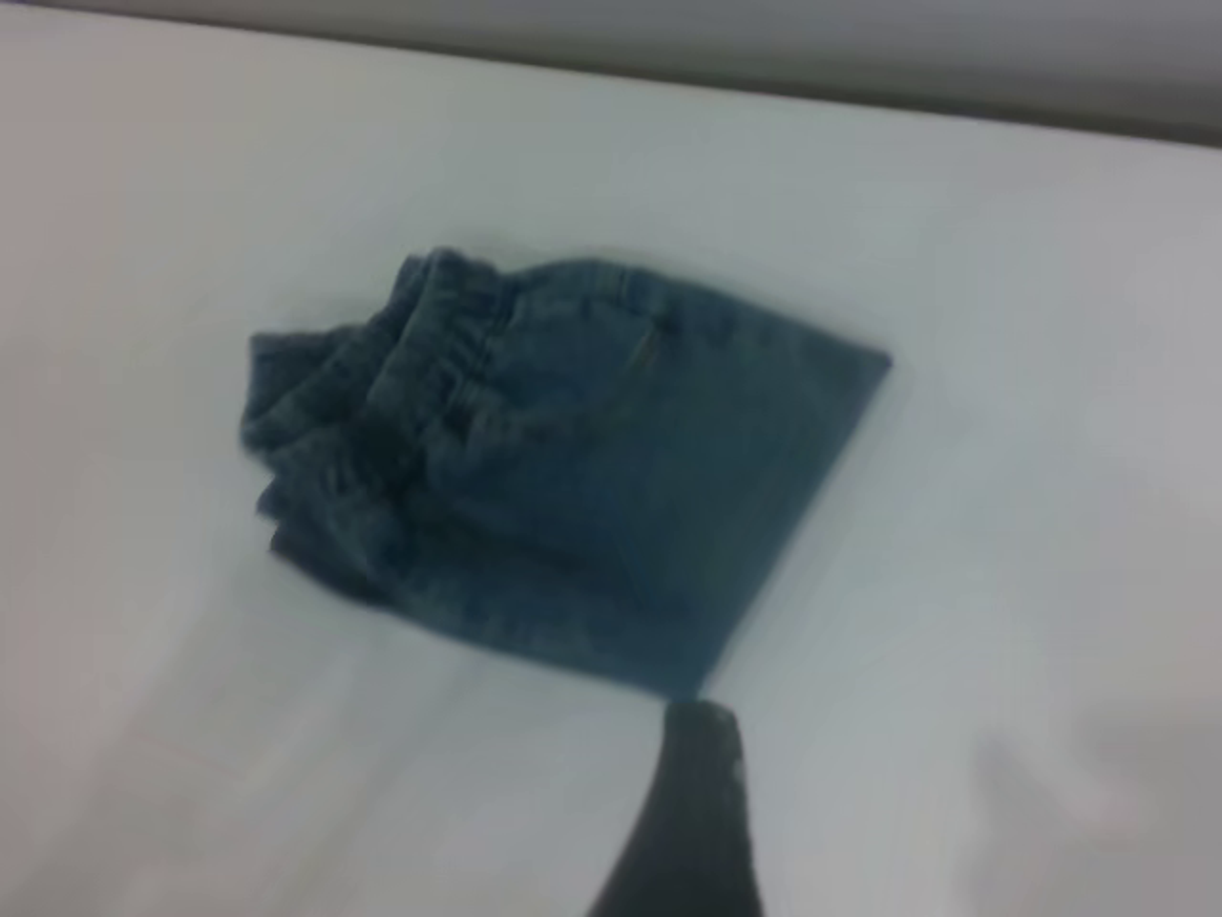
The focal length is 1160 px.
Input: how wide the pants is?
Output: 210 mm.
Input: Roughly how long would you say the pants is?
Output: 301 mm.
Input: How far away does the pants sit from the point where this was shot?
Output: 576 mm.
